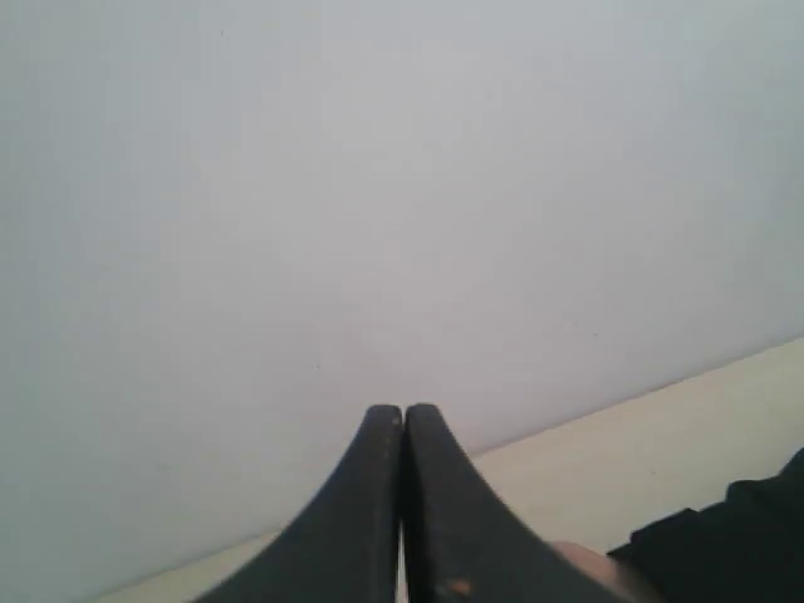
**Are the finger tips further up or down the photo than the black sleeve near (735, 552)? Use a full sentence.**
In the photo, the finger tips appear further up.

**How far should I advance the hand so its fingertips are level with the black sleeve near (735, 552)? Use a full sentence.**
The remaining forward travel before the fingers are even with the black sleeve near (735, 552) is 5.6 inches.

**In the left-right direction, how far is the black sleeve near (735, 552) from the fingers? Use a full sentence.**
To line the gripper up with the black sleeve near (735, 552), it needs to move 6.6 inches to the right.

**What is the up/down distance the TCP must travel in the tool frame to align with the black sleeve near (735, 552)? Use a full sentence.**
In the gripper's frame, the black sleeve near (735, 552) sits relative to its pointing line, up or down, at 6.5 inches down.

